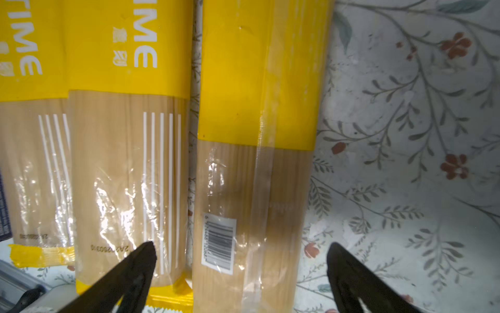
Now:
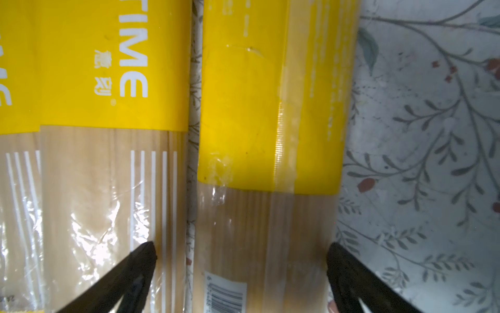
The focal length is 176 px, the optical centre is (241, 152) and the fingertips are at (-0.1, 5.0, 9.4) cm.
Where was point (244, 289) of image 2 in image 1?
[234, 224]
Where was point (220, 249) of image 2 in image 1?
[216, 192]
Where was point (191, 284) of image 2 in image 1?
[192, 230]
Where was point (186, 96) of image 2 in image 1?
[188, 69]
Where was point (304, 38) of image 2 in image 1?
[285, 19]
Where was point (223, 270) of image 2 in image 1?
[218, 209]
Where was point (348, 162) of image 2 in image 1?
[324, 129]
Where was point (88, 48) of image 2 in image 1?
[107, 25]
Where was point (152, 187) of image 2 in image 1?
[160, 143]
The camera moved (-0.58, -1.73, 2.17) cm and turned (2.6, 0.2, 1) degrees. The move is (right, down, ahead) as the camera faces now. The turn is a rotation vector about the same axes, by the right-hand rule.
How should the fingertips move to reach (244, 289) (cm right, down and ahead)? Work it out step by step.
Same point in image 1: (234, 224)
Lens distortion: small
With the camera's turn undone = (234, 224) rotated by (-2.6, -0.2, -1) degrees = (235, 234)
Shift in y = 234 - 289 = -55 px
Pixels from centre = 234 - 152 = 82 px
Depth = (focal length · move down - pixels from centre · move ahead) / shift = (176 · (-1.73) - 82 · 2.17) / (-55) = (-304.48 - 177.94) / (-55) = -482.42 / (-55) = 8.8 cm
Right of the camera ≈ 0.2 cm
Down from the camera ≈ 6.4 cm
Offset = (right, down, depth) - fingertips = (0.2, 6.4, 8.8) - (-0.1, 5.0, 9.4) = (0.3, 1.4, -0.6) cm
Would closing now pinch that exact spot? yes
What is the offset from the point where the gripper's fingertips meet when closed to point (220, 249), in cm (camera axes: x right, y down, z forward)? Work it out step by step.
Same point in image 1: (216, 192)
Lens distortion: small
With the camera's turn undone = (216, 192) rotated by (-2.6, -0.2, -1) degrees = (216, 201)
Shift in y = 201 - 249 = -48 px
Pixels from centre = 201 - 152 = 49 px
Depth = (focal length · move down - pixels from centre · move ahead) / shift = (176 · (-1.73) - 49 · 2.17) / (-48) = (-304.48 - 106.33) / (-48) = -410.81 / (-48) = 8.6 cm
Right of the camera ≈ -1.0 cm
Down from the camera ≈ 4.4 cm
Offset = (right, down, depth) - fingertips = (-1.0, 4.4, 8.6) - (-0.1, 5.0, 9.4) = (-0.9, -0.6, -0.8) cm
Would closing now pinch that exact spot? yes
